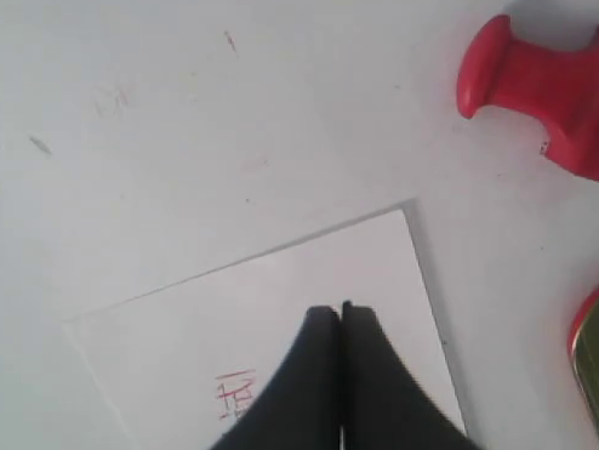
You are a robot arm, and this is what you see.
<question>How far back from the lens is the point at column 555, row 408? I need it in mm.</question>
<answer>220 mm</answer>
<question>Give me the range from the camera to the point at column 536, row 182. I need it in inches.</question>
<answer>7.3 in</answer>
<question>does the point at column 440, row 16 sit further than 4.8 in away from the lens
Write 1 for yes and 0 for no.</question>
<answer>1</answer>
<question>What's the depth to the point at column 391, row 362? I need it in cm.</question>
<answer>9.4 cm</answer>
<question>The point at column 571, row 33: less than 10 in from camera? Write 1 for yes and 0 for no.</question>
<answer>1</answer>
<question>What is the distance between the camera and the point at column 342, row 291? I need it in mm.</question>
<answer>192 mm</answer>
